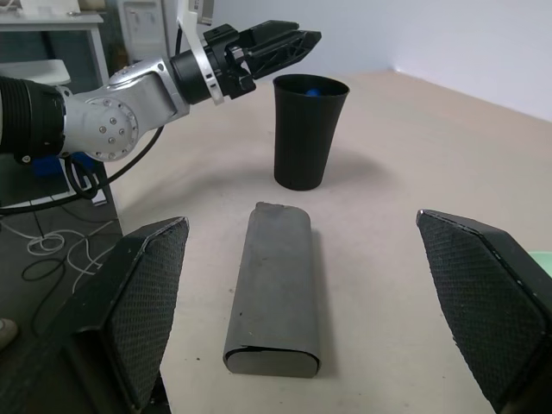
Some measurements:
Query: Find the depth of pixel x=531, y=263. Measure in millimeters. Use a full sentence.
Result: The camera sees pixel x=531, y=263 at a depth of 67 millimeters.
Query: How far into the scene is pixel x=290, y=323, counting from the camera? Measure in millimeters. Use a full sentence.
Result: The camera is separated from pixel x=290, y=323 by 213 millimeters.
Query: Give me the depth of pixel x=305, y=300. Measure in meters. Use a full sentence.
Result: The camera sees pixel x=305, y=300 at a depth of 0.228 meters.
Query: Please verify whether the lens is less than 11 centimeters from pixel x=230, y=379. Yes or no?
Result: No.
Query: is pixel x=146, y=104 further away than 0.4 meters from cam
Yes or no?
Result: No.
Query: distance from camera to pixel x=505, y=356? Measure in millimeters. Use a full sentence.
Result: Looking through the camera, pixel x=505, y=356 is about 64 millimeters away.
